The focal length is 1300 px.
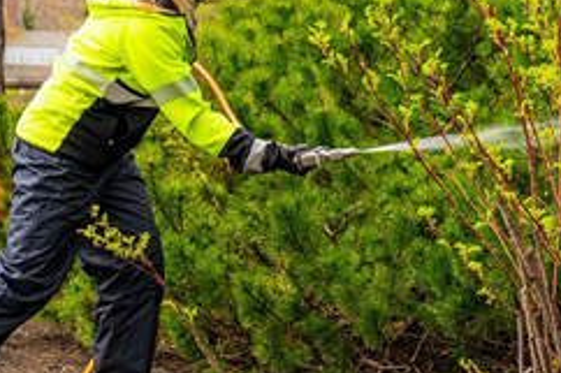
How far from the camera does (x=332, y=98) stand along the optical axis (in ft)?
15.5

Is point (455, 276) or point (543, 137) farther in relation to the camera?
point (455, 276)

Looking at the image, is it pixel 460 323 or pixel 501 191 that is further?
pixel 460 323

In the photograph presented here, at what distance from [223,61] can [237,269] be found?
1028mm

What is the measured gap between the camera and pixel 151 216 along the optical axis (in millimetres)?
4489

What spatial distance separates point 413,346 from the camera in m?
4.64

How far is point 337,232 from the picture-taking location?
4388 mm

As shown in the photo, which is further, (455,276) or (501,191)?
(455,276)

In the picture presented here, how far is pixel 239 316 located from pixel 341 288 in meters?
0.41

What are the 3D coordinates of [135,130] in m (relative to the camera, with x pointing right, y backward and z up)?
(-0.46, -4.27, 0.18)

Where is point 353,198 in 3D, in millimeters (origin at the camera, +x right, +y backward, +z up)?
(250, -4471, -40)

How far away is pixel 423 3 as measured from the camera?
15.4 ft

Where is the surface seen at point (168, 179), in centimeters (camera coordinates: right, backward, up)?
(-42, -494, 3)

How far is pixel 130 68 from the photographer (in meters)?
4.01

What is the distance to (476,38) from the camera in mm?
4749

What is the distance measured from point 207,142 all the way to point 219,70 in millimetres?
1266

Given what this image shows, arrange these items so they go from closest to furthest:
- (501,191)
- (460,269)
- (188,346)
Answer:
(501,191) < (460,269) < (188,346)

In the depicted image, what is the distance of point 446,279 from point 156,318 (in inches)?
41.0

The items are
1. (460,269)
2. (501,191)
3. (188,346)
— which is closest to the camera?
(501,191)

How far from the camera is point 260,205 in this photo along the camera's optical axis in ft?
15.0

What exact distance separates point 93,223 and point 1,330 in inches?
17.3

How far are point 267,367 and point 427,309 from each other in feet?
2.50

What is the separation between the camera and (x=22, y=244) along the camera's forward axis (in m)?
4.20
